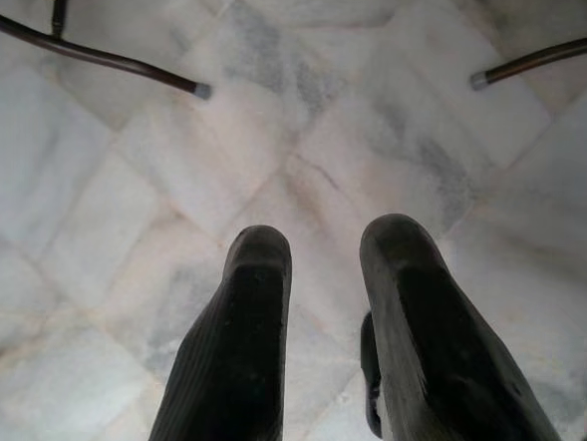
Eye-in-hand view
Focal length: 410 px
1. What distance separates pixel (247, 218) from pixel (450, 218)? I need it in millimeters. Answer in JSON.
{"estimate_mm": 314}
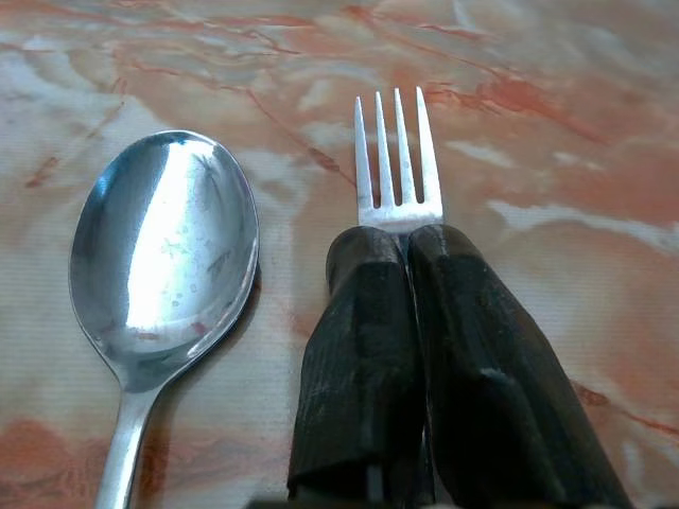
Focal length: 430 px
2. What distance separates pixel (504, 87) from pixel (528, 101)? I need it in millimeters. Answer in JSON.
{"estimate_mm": 10}
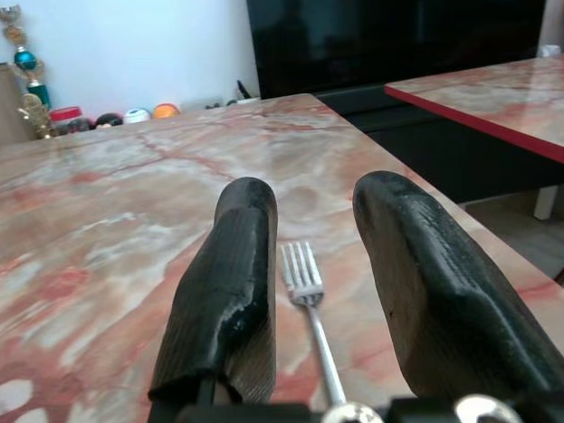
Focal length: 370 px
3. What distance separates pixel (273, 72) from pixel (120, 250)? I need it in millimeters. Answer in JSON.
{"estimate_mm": 789}
